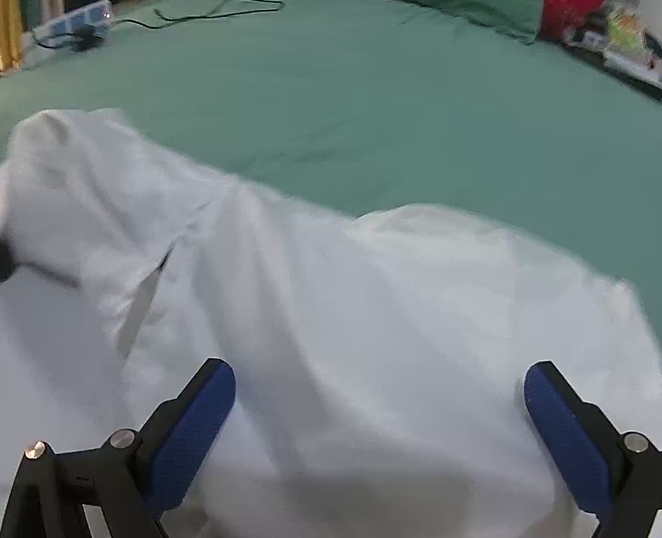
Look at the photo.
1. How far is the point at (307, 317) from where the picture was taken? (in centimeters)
12.0 cm.
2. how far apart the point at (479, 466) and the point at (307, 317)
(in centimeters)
7.6 cm.
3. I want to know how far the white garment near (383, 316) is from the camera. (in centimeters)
12.7 cm.
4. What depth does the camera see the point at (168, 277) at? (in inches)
5.4 in.
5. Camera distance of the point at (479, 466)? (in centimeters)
9.5 cm.
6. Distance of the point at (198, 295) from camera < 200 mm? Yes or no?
Yes.
